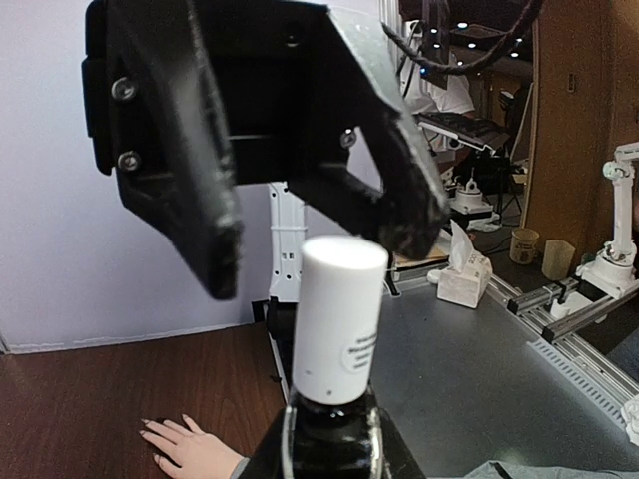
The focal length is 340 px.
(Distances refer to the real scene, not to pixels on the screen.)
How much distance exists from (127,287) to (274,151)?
0.64 meters

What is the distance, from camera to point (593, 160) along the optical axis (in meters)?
1.83

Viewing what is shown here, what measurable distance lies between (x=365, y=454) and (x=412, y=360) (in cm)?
53.8

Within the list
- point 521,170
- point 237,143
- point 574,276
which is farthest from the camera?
point 521,170

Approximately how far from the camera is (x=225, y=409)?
18.47 inches

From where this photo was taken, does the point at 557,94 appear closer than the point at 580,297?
No

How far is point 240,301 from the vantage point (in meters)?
0.71

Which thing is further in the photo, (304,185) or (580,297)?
(580,297)

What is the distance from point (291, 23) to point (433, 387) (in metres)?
0.53

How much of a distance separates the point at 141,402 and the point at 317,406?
562 millimetres

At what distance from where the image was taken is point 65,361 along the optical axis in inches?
21.06

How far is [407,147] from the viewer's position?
0.06 metres

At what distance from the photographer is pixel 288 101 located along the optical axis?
10.9cm

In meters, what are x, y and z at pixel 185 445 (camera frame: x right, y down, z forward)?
(-0.191, 0.261, 0.369)

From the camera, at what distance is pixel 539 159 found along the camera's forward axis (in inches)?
90.98

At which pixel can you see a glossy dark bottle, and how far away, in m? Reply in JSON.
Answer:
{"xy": [329, 439], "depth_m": 0.059}

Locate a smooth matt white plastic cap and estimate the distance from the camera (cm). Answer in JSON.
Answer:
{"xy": [339, 319], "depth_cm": 5.4}

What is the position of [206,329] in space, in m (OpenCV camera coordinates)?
(-0.261, 0.171, 0.674)

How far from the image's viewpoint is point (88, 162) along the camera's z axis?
1.671 feet
